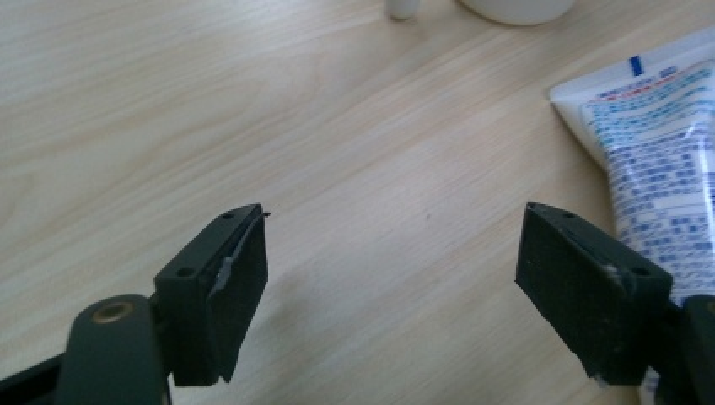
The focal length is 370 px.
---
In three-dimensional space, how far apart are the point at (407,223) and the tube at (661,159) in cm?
8.4 cm
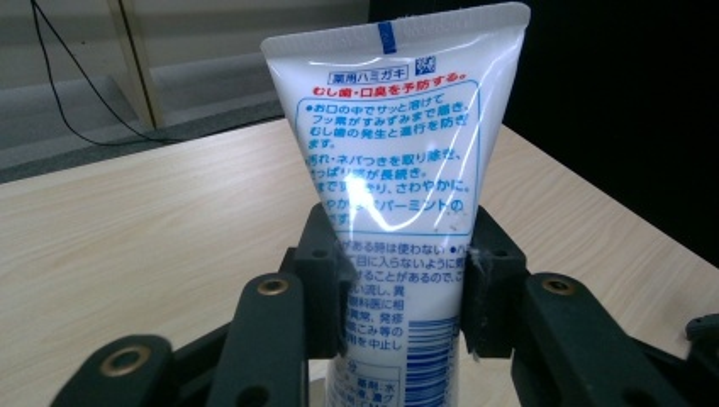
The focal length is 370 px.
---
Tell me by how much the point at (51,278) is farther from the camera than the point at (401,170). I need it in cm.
18.7 cm
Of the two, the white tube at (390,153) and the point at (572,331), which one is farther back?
The white tube at (390,153)
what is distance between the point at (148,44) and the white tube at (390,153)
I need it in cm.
143.4 cm
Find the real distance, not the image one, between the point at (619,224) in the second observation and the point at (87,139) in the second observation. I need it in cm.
151.9 cm
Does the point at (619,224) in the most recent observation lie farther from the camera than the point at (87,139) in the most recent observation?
Nope
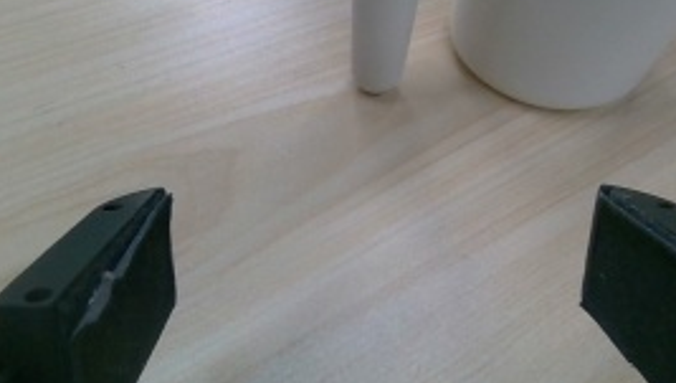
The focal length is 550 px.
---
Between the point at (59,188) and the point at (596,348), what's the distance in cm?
15.5 cm
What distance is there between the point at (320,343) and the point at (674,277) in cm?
8.5 cm
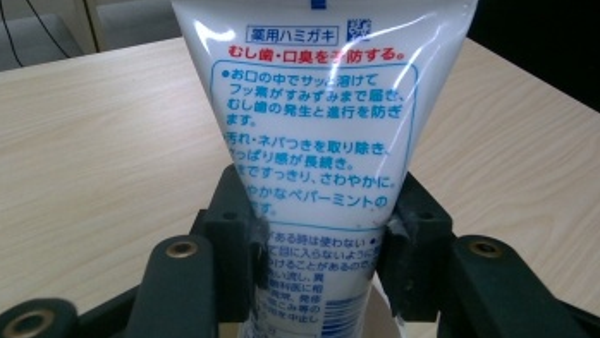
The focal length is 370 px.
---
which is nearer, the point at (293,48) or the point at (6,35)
The point at (293,48)
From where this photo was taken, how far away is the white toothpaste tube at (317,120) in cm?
7.7 cm
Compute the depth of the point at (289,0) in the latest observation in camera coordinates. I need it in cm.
7.4 cm
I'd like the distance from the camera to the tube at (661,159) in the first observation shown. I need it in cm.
11.3 cm
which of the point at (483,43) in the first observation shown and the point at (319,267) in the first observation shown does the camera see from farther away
The point at (483,43) in the first observation shown
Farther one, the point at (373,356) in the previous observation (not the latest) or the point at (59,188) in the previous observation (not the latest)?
The point at (59,188) in the previous observation (not the latest)
